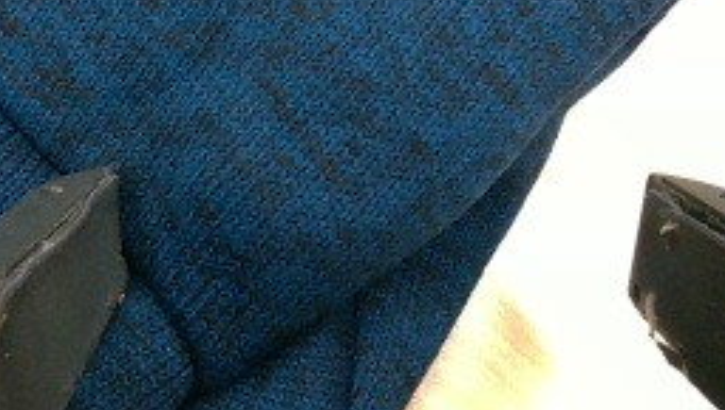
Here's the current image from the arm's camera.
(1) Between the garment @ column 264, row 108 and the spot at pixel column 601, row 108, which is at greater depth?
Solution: spot at pixel column 601, row 108
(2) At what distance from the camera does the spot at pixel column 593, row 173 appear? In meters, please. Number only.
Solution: 0.133
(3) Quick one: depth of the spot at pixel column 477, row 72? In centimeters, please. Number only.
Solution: 10.6
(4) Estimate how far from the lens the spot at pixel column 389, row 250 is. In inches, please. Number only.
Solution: 3.5
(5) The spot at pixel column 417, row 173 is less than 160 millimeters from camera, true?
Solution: Yes
